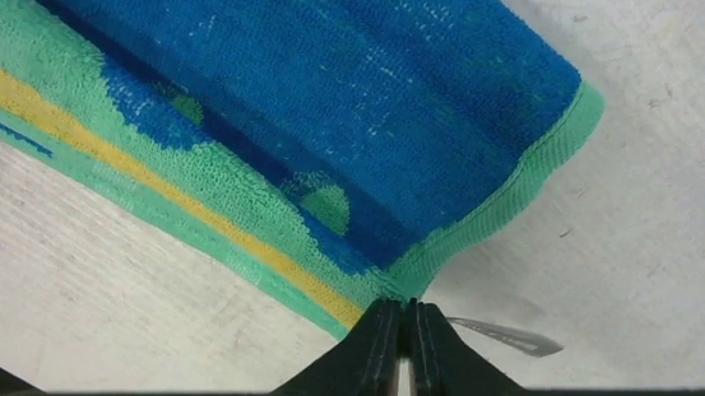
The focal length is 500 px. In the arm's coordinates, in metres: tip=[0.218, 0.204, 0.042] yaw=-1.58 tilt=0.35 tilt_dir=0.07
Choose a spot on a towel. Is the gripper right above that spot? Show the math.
Towel: at (324, 110)
Going straight down, the gripper lands at: (397, 279)
Offset right in the image ≈ -0.021 m
Offset up in the image ≈ 0.051 m
Image right, in the arm's axes = (cos(yaw), sin(yaw)) = (cos(-1.58), sin(-1.58)) = (-0.009, -1.000)
Image up, in the arm's axes = (-sin(yaw), cos(yaw)) = (1.000, -0.009)
Move = offset right · image right + offset up · image up = -0.021 · (-0.009, -1.000) + 0.051 · (1.000, -0.009) = (0.051, 0.021) m
Goal = tip + move = (0.218, 0.204) + (0.051, 0.021) = (0.269, 0.225) m
Length of the move = √(0.051² + 0.021²) = 0.055 m
Lined up (within 0.02 m)? 0.055 ≥ 0.02, so no
